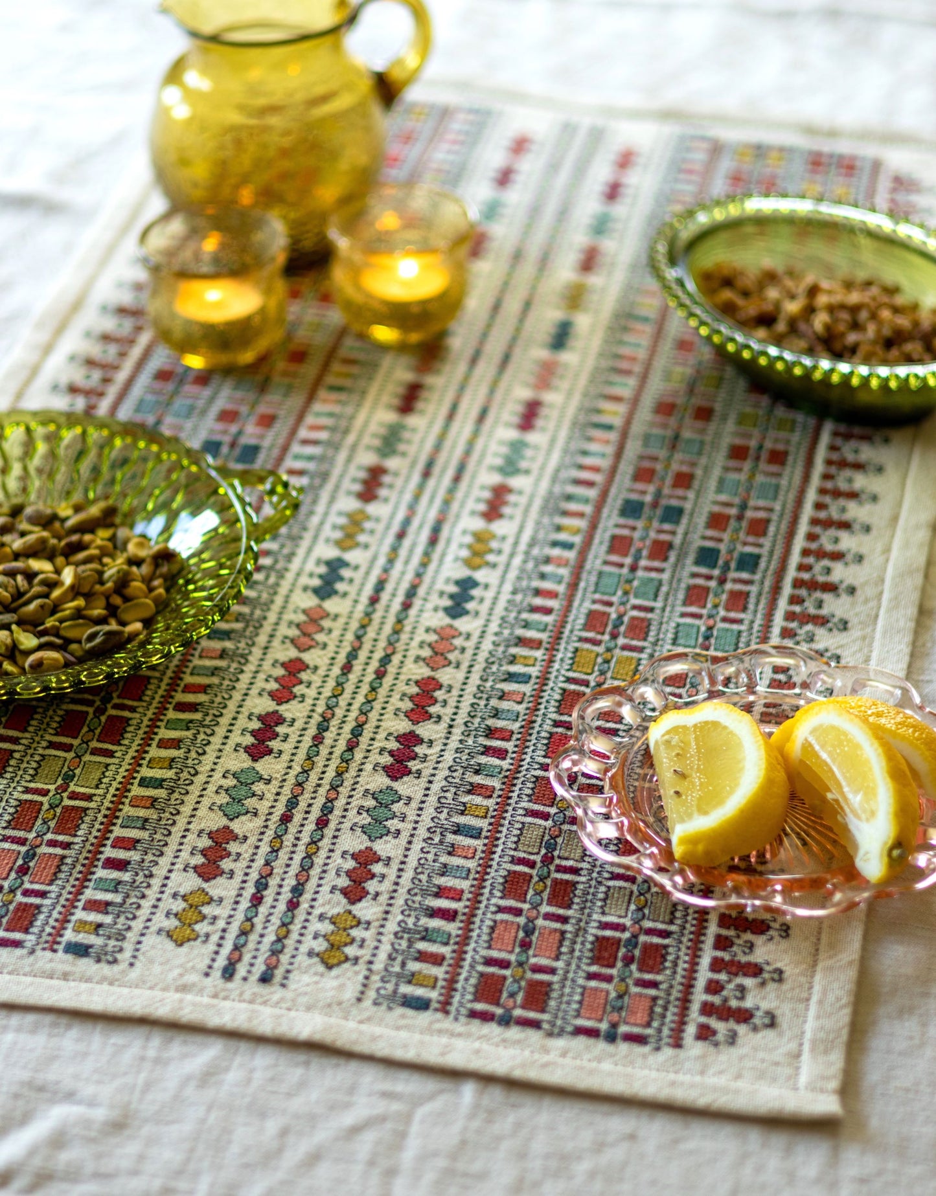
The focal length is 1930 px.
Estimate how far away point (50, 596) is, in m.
0.73
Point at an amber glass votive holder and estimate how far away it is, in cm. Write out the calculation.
Location: (401, 261)
Endpoints: (382, 344), (419, 183)
Size in pixels = √((419 - 382)² + (344 - 183)²) = 165 px
Physical size ≈ 7.6 cm
Depth = focal length · physical size / size in pixels = 1930 · 7.6 / 165 = 88.9 cm
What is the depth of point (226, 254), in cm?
87.0
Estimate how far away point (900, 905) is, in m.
0.69
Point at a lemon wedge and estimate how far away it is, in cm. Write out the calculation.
Location: (852, 783)
Endpoints: (804, 707), (903, 865)
Size in pixels = √((903 - 804)² + (865 - 707)²) = 186 px
Physical size ≈ 6.5 cm
Depth = focal length · physical size / size in pixels = 1930 · 6.5 / 186 = 67.4 cm
